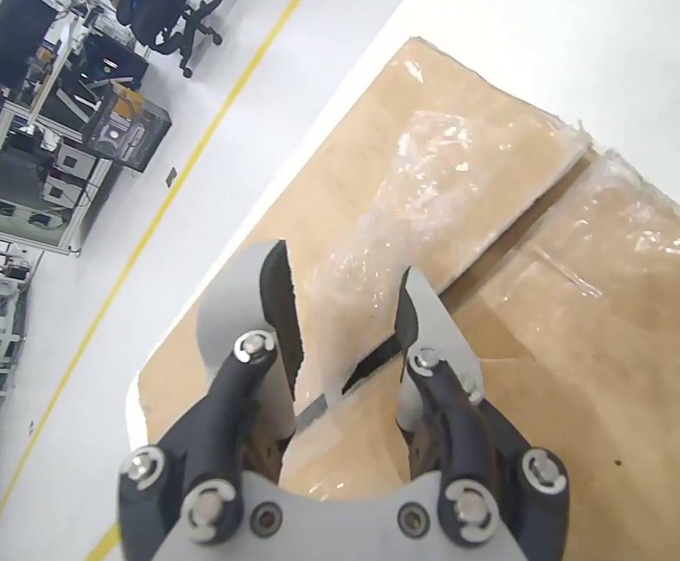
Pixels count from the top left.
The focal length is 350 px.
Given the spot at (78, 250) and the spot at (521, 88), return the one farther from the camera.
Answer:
spot at (78, 250)
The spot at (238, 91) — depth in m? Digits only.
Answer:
2.02
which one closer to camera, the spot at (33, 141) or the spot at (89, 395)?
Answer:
spot at (89, 395)
